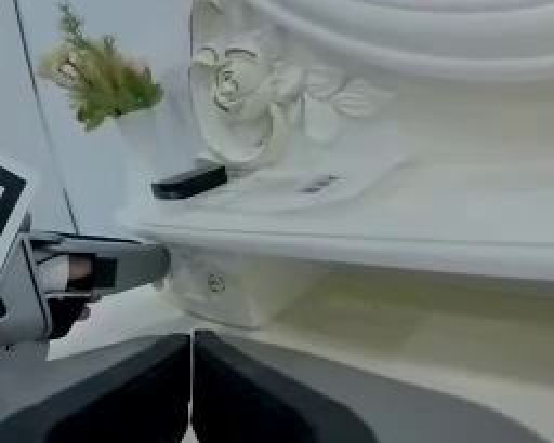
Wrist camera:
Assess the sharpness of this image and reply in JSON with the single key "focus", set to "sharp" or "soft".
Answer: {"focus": "soft"}
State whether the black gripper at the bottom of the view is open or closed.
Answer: Closed, fingertips together
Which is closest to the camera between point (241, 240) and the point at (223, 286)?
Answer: point (241, 240)
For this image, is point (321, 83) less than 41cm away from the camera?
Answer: yes
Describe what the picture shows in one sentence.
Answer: A white piece of furniture with carved flower decoration has a small black object on its shelf and a vase of flowers beside it, while a grey handheld device reaches in from the left and black gripper fingers show at the bottom.
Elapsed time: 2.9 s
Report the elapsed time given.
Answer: 2.9 s
